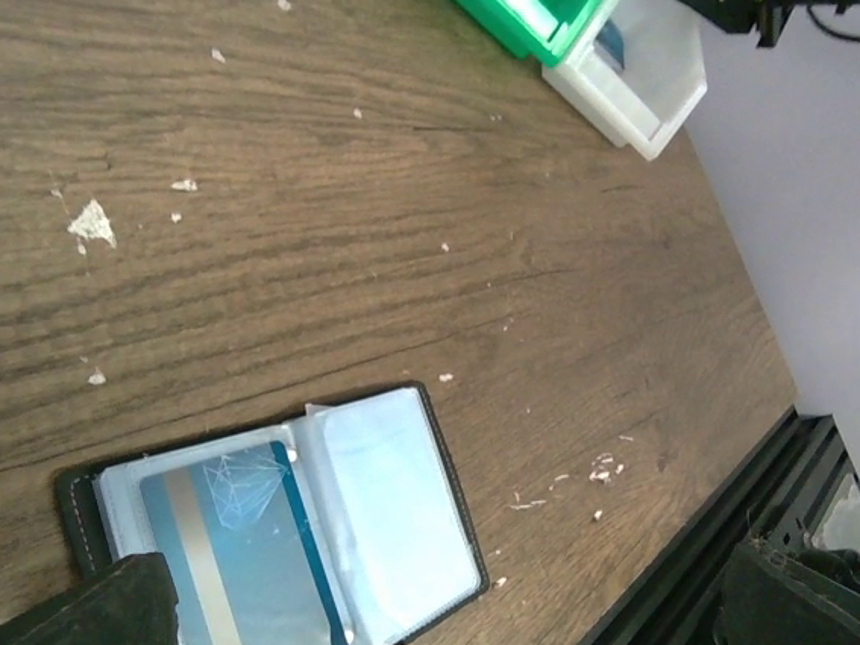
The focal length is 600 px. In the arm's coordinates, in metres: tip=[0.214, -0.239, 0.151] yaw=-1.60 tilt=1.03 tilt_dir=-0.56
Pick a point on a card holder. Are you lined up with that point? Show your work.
Card holder: pixel (313, 534)
Spot straight below the gripper: (186, 604)
Offset right in the picture ≈ 0.043 m
Offset up in the picture ≈ 0.025 m
Picture right, in the arm's axes = (cos(yaw), sin(yaw)) = (cos(-1.60), sin(-1.60)) = (-0.029, -1.000)
Picture up, in the arm's axes = (-sin(yaw), cos(yaw)) = (1.000, -0.029)
Move = offset right * picture right + offset up * picture up = 0.043 * (-0.029, -1.000) + 0.025 * (1.000, -0.029) = (0.024, -0.044) m
Target = tip + move = (0.214, -0.239) + (0.024, -0.044) = (0.238, -0.283) m
Length of the move = sqrt(0.024^2 + (-0.044)^2) = 0.050 m
Lined up (within 0.02 m)? 0.050 >= 0.02, so no
